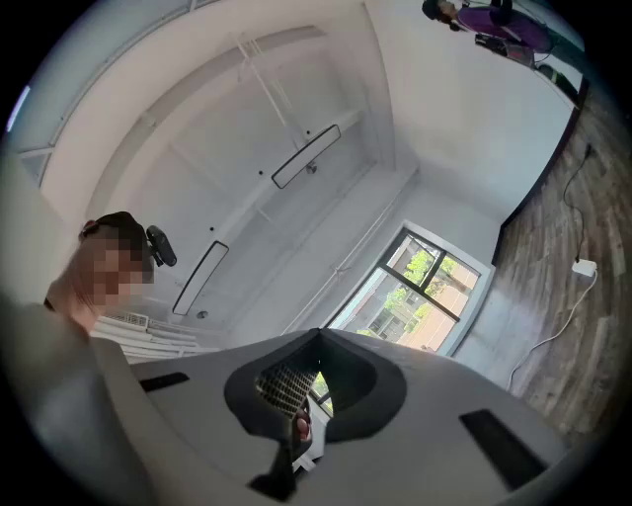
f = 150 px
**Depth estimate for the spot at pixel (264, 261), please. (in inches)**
Estimated at 106.2 in.

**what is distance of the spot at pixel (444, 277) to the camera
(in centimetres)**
About 208.8 cm from the camera.

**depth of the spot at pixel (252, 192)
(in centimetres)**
Somewhere near 195.8 cm.

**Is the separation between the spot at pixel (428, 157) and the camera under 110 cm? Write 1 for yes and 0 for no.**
0

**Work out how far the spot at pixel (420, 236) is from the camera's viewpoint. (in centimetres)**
That's 240.5 cm.

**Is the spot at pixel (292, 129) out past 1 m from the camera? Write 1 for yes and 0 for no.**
1

